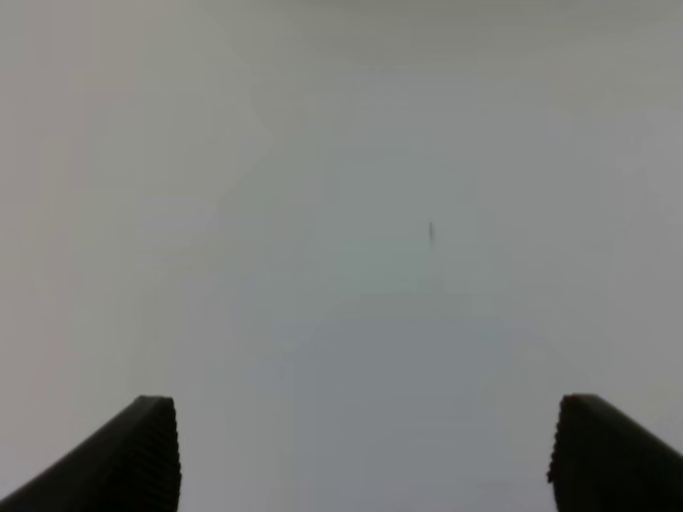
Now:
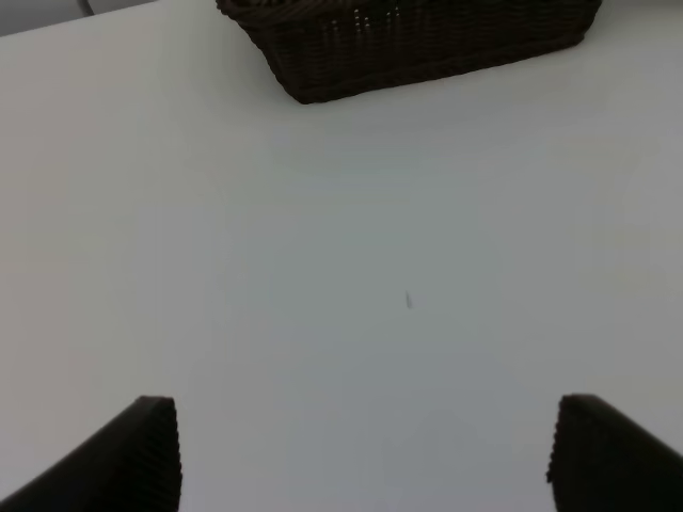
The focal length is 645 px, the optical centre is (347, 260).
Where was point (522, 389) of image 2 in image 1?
[545, 336]
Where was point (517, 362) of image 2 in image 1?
[543, 307]
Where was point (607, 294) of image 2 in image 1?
[646, 244]
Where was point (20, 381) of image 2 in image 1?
[17, 278]
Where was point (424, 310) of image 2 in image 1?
[450, 243]
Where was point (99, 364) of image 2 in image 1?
[101, 268]
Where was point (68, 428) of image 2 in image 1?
[67, 333]
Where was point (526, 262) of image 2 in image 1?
[564, 201]
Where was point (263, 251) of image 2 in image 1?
[281, 161]
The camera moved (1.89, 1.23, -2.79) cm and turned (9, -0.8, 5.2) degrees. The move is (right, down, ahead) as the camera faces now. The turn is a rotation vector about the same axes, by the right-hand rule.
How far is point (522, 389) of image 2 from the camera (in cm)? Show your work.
Same point in image 1: (545, 336)
Lens distortion: small
Without the rotation = (545, 336) rotated by (-9, 0.8, -5.2) degrees = (572, 422)
Disparity in x = 572 - 522 = 50 px
Pixels from centre = 572 - 347 = 225 px
Depth = (focal length · move right - pixels from centre · move ahead) / disparity = (645 · 1.89 - 225 · (-2.79)) / 50 = (1219.05 - (-627.75)) / 50 = 1846.8 / 50 = 36.9 cm
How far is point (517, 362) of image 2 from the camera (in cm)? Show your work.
Same point in image 1: (543, 307)
Lens distortion: small
Without the rotation = (543, 307) rotated by (-9, 0.8, -5.2) degrees = (566, 392)
Disparity in x = 566 - 517 = 49 px
Pixels from centre = 566 - 347 = 219 px
Depth = (focal length · move right - pixels from centre · move ahead) / disparity = (645 · 1.89 - 219 · (-2.79)) / 49 = (1219.05 - (-611.01)) / 49 = 1830.06 / 49 = 37.3 cm
